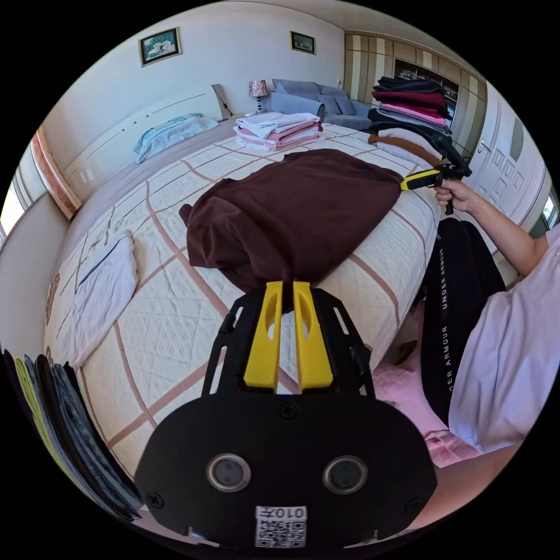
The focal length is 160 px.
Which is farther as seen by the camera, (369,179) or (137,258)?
(369,179)

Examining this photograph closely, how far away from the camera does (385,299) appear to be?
0.767ft

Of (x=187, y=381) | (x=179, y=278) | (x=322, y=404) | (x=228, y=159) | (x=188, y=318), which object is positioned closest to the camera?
(x=322, y=404)

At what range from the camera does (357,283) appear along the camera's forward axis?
240 millimetres

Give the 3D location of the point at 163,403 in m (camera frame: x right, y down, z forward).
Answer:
(-0.173, 0.169, 0.160)

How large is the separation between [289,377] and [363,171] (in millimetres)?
513

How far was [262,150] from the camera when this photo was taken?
20.23 inches

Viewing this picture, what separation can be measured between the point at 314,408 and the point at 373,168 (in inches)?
21.42

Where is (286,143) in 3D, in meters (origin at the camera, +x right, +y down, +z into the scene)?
(0.012, -0.553, 0.490)

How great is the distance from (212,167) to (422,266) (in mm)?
730

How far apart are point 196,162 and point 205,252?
61.4cm

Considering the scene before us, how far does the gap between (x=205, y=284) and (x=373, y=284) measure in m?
0.268

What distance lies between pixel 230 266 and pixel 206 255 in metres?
0.046

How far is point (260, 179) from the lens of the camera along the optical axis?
0.370 m

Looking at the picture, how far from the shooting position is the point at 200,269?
0.257m

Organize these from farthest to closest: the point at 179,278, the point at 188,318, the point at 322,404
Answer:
the point at 179,278, the point at 188,318, the point at 322,404

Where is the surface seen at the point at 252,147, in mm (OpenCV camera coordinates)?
(-128, -589, 540)

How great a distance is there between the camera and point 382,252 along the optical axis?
26.6 cm

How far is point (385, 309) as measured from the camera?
23.1 cm

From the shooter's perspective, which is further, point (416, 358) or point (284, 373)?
point (416, 358)

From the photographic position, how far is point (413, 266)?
271 mm

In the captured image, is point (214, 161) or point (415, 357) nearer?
point (415, 357)

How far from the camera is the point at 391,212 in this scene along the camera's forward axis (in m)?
0.316
